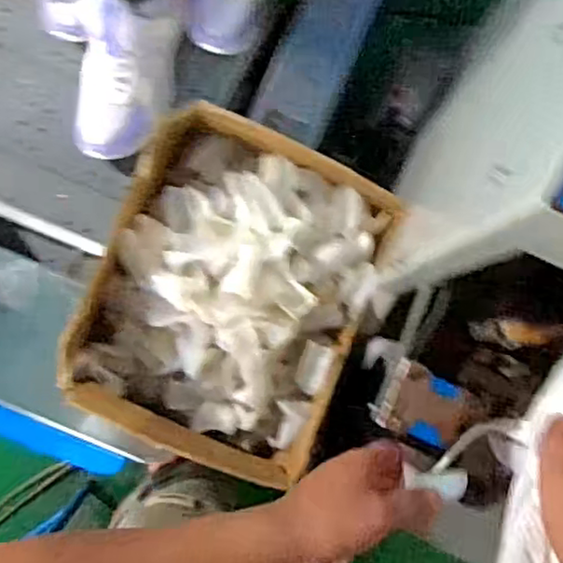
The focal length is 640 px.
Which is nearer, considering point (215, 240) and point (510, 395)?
point (215, 240)

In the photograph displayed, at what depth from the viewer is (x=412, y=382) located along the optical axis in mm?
521

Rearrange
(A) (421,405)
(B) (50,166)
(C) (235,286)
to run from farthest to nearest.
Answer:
(B) (50,166), (C) (235,286), (A) (421,405)

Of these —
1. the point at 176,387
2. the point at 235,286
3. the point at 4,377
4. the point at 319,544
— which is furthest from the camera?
the point at 4,377

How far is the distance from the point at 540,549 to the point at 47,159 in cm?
74.6

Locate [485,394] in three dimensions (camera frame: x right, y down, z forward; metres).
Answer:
(0.225, 0.125, 0.712)

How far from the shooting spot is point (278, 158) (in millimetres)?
668

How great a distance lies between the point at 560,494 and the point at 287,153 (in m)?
0.400

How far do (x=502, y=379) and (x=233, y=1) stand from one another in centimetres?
52.8

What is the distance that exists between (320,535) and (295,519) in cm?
2.1

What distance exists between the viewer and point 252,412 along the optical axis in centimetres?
66.0

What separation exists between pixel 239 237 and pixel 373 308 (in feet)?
0.508

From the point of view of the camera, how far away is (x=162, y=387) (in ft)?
2.177

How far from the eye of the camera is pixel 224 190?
2.086 ft

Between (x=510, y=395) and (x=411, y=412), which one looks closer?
(x=411, y=412)

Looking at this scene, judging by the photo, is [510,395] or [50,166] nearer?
[510,395]

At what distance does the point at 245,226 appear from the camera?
0.631 metres

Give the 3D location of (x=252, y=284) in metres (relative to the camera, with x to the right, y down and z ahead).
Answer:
(-0.027, 0.003, 0.600)

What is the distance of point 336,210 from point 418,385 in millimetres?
236

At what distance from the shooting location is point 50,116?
87.8cm

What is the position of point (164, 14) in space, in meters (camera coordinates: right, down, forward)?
(-0.135, -0.307, 0.742)

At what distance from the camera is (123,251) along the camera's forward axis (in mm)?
617

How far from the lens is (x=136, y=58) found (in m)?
0.731
